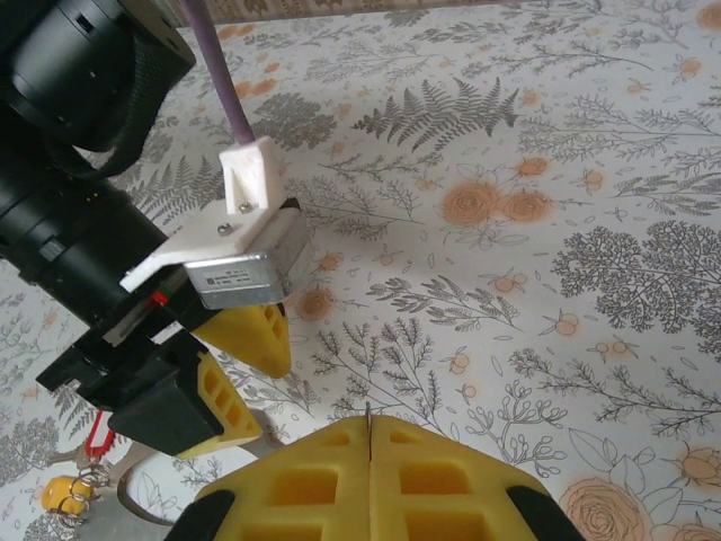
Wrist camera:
What's the camera depth reading for point <495, 441>, in cm? Format: JSON
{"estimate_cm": 24.8}
What's the camera depth reading for point <679, 202>, in cm? Format: JSON
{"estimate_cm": 28.6}
What's the camera depth reading for point <92, 80>, in cm? Format: JSON
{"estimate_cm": 16.8}
What's the camera depth reading for point <639, 337>, in cm? Format: JSON
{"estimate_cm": 25.1}
